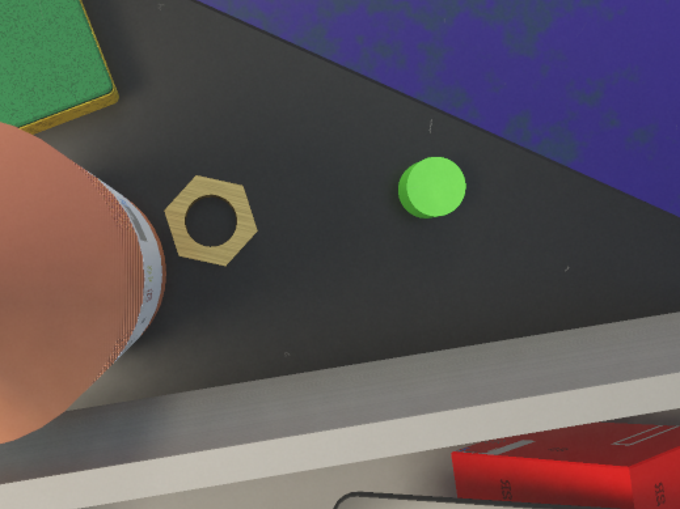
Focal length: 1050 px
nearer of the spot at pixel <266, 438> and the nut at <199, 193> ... the spot at pixel <266, 438>
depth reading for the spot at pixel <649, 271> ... 0.534 m
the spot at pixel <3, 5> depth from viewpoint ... 0.463 m
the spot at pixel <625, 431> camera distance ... 0.473 m
